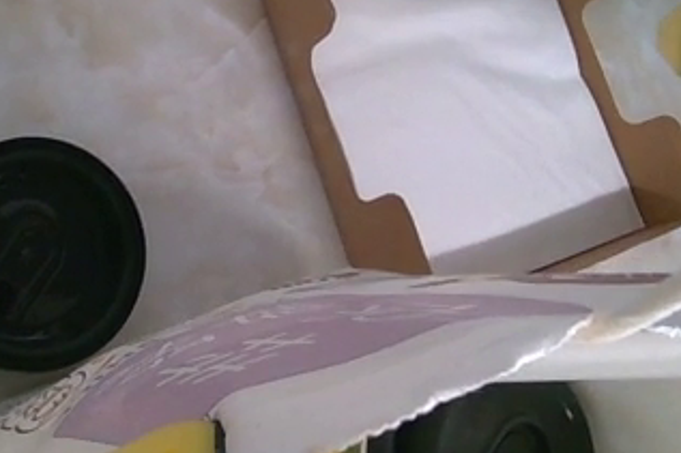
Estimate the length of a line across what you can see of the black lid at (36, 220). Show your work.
True size ≈ 9.0 cm
Edges: (27, 370), (42, 139)
Size in pixels = √((42 - 27)² + (370 - 139)²) = 231 px
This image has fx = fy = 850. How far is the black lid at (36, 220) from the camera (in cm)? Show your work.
Depth = focal length · true size / size in pixels = 850 · 9.0 / 231 = 33.1 cm
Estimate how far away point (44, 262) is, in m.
0.338
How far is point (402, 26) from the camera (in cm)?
48.8
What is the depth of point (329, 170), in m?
0.426
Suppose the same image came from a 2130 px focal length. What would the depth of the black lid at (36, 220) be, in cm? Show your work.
Depth = focal length · true size / size in pixels = 2130 · 9.0 / 231 = 83.0 cm
